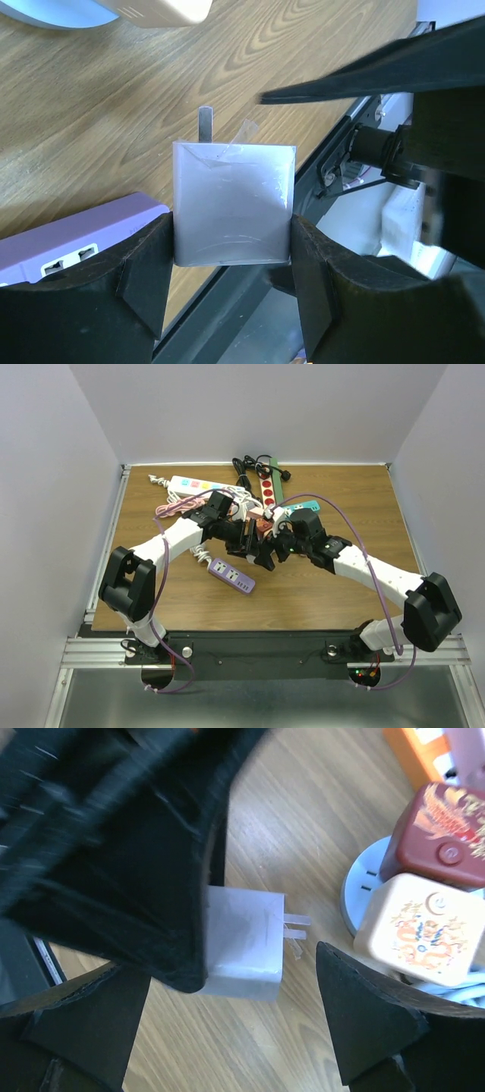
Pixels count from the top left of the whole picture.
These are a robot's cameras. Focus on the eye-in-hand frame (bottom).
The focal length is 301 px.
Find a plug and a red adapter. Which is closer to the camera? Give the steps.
Plug: pixel (246, 940), depth ≈ 14.3 cm
Red adapter: pixel (447, 834), depth ≈ 17.7 cm
Compare the depths: 14.3 < 17.7
Closer to the camera: plug
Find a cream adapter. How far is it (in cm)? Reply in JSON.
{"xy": [421, 929], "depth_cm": 17.3}
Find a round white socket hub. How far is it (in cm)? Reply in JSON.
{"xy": [358, 891], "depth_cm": 23.8}
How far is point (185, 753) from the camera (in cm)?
6.3
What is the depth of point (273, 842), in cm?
28.9
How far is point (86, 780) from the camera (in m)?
0.064
